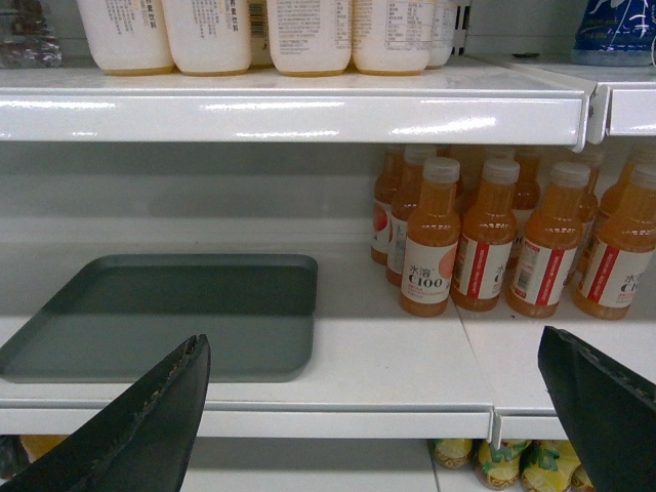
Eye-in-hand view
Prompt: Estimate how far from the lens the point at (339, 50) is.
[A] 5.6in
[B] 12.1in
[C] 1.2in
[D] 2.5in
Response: [B] 12.1in

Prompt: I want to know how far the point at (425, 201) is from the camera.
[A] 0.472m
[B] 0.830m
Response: [A] 0.472m

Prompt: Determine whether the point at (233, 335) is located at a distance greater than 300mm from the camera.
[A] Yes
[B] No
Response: [A] Yes

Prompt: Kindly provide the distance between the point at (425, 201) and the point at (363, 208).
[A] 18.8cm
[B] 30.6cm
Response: [A] 18.8cm

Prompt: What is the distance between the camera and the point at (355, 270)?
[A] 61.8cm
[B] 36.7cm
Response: [A] 61.8cm

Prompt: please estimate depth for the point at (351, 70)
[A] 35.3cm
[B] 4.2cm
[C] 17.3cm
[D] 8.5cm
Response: [A] 35.3cm

